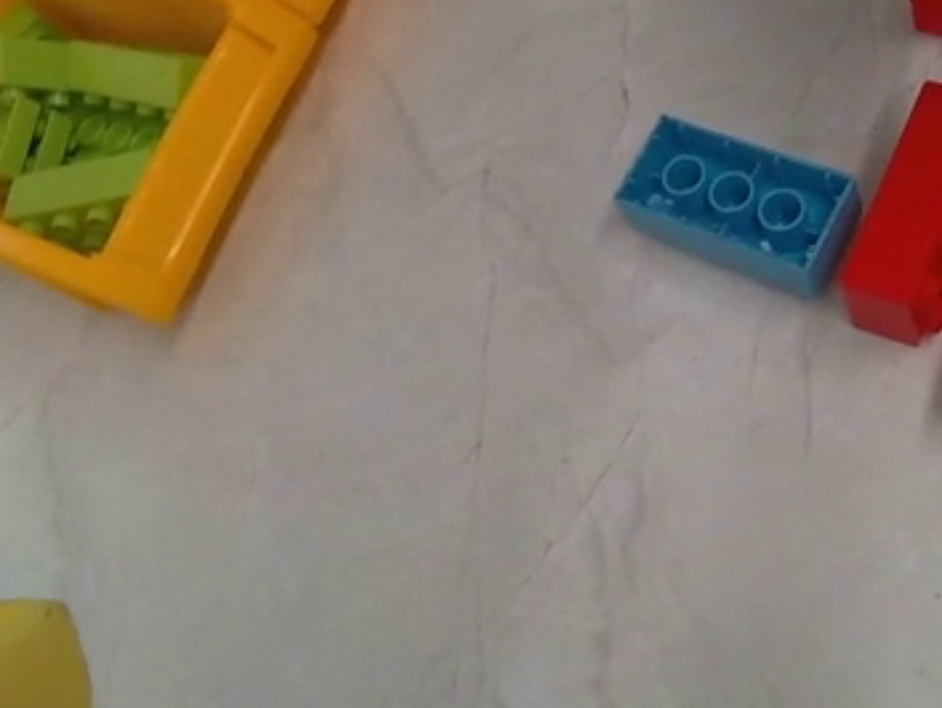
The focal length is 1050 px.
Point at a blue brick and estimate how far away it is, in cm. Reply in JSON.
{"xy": [757, 211], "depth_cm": 29.3}
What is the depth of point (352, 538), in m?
0.317
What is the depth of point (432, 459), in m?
0.319
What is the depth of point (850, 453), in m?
0.278
